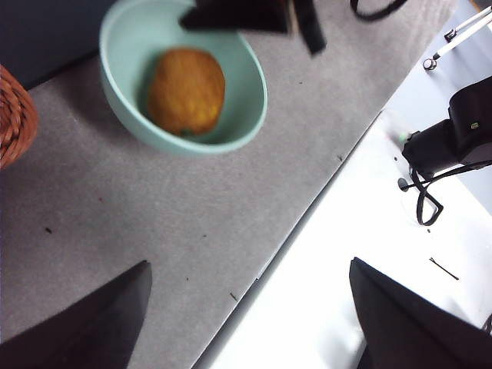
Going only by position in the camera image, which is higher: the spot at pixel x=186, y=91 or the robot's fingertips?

the spot at pixel x=186, y=91

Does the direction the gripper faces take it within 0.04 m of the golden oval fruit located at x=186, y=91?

no

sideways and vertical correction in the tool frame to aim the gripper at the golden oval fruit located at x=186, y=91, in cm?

left 5.2; up 4.4

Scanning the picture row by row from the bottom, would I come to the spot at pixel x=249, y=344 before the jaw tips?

yes

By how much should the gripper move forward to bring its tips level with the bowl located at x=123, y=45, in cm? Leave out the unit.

18.4

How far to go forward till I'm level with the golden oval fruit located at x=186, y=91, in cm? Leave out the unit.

17.7

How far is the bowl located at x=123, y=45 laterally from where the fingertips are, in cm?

left 9.9

